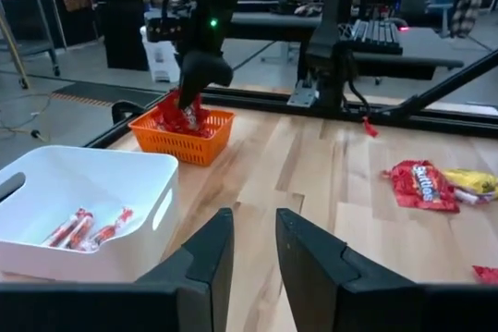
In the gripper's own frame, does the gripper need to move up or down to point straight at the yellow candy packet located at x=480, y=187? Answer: down
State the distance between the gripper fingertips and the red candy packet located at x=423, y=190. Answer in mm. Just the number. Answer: 388
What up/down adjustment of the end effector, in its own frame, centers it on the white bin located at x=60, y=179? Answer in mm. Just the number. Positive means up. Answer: -92
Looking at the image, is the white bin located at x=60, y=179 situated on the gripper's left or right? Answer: left
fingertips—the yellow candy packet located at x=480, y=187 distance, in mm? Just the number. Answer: 445
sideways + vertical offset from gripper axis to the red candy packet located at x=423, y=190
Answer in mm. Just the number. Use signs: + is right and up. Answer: 254, -109
